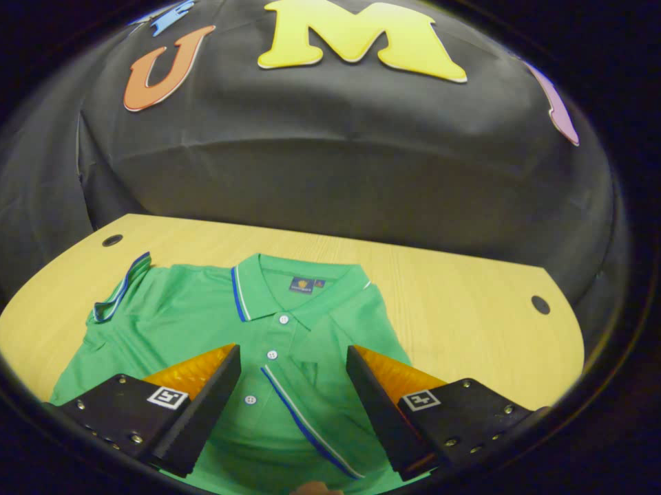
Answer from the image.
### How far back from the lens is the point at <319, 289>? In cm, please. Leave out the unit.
26.7

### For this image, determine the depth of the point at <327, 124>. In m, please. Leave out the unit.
0.282

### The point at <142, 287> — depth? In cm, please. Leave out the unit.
20.4

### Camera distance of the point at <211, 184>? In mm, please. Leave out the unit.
352

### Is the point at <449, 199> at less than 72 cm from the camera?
Yes.

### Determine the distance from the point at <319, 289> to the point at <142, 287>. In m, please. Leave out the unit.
0.236

